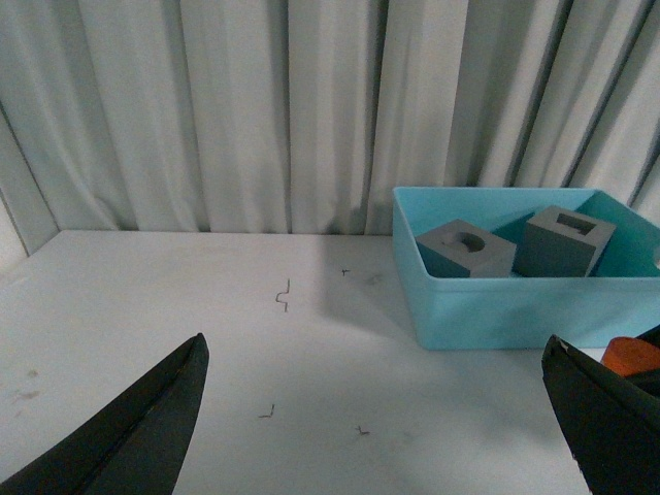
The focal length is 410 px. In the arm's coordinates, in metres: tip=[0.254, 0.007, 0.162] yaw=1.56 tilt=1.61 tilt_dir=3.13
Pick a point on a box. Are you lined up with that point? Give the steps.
Box: pixel (495, 303)
Spot straight below the gripper: below the image
Offset right in the image ≈ 0.168 m
Offset up in the image ≈ 0.270 m
Image right, in the arm's axes = (cos(yaw), sin(yaw)) = (cos(1.56), sin(1.56)) = (0.011, 1.000)
Image up, in the arm's axes = (-sin(yaw), cos(yaw)) = (-1.000, 0.011)
Move = offset right × image right + offset up × image up = 0.168 × (0.011, 1.000) + 0.270 × (-1.000, 0.011) = (-0.268, 0.171) m
Target = tip + move = (0.254, 0.007) + (-0.268, 0.171) = (-0.014, 0.178) m
Distance to move = √((-0.268)² + 0.171²) = 0.318 m
Lined up (within 0.02 m)? 0.318 ≥ 0.02, so no
